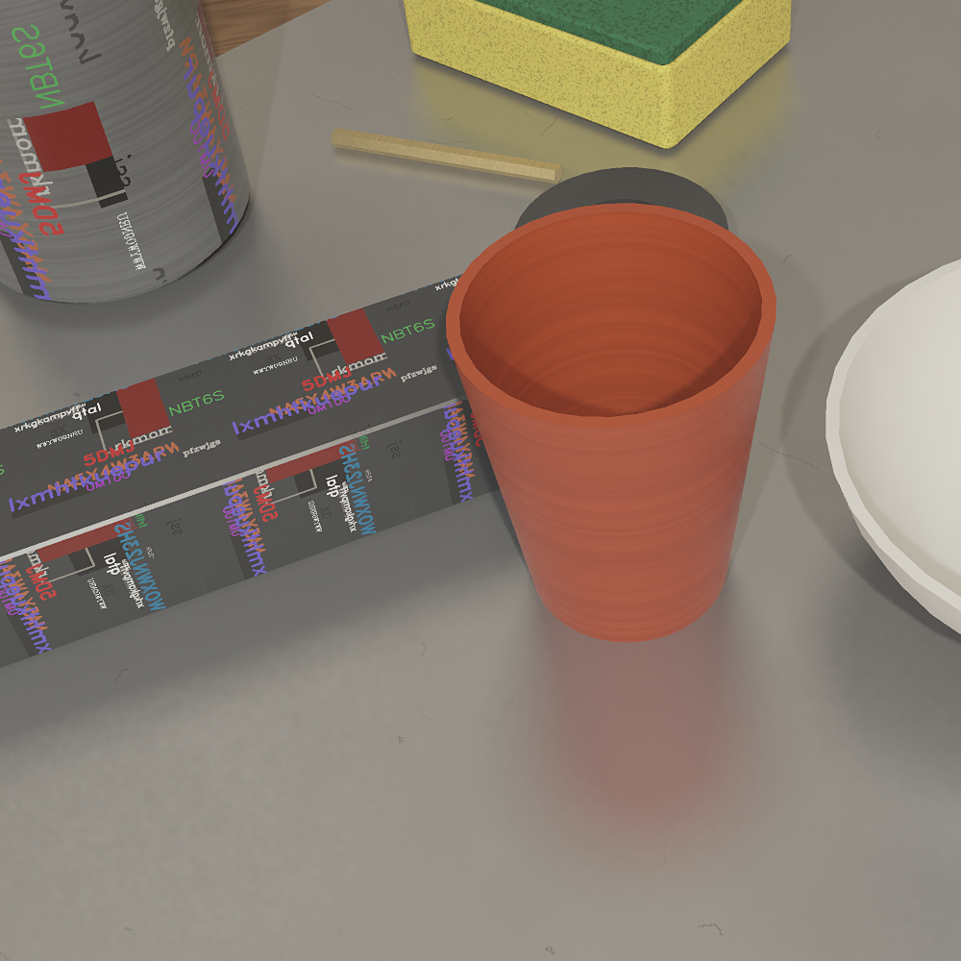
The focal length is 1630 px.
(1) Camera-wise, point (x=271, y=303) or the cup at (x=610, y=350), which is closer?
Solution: The cup at (x=610, y=350)
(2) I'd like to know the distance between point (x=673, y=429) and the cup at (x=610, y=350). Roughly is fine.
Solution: 7 cm
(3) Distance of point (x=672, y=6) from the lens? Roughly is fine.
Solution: 51 cm
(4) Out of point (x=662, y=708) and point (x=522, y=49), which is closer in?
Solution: Point (x=662, y=708)
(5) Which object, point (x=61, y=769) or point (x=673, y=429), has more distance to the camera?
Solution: Point (x=61, y=769)
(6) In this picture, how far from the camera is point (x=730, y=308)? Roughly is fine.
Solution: 37 cm
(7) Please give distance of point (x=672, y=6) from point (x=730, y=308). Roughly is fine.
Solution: 18 cm
